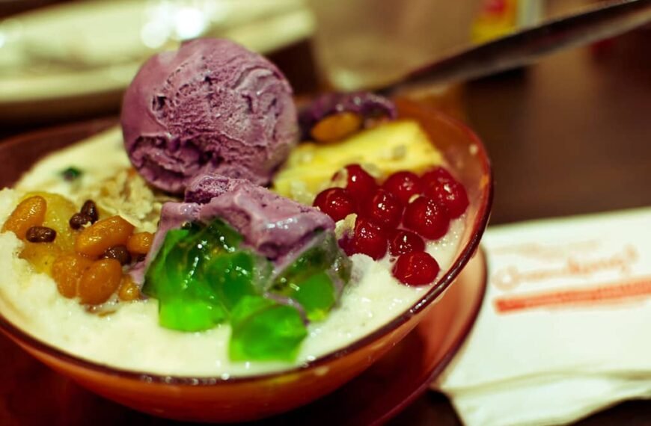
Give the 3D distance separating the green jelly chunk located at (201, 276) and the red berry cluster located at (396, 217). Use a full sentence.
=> As the crow flies, the green jelly chunk located at (201, 276) to the red berry cluster located at (396, 217) is 6.1 cm.
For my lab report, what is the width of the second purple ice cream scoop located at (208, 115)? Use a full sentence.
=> The real width of the second purple ice cream scoop located at (208, 115) is roughly 5.2 cm.
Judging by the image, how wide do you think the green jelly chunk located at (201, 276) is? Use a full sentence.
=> From the image, the width of the green jelly chunk located at (201, 276) is estimated at 2.5 cm.
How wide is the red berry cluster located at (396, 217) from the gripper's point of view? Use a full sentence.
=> The physical width of the red berry cluster located at (396, 217) comes out to 3.8 cm.
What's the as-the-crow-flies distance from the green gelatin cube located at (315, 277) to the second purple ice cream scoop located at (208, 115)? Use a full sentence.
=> The segment joining the green gelatin cube located at (315, 277) and the second purple ice cream scoop located at (208, 115) has a length of 7.5 cm.
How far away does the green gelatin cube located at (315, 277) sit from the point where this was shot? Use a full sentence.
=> The distance between the camera and the green gelatin cube located at (315, 277) comes out to 24.2 cm.
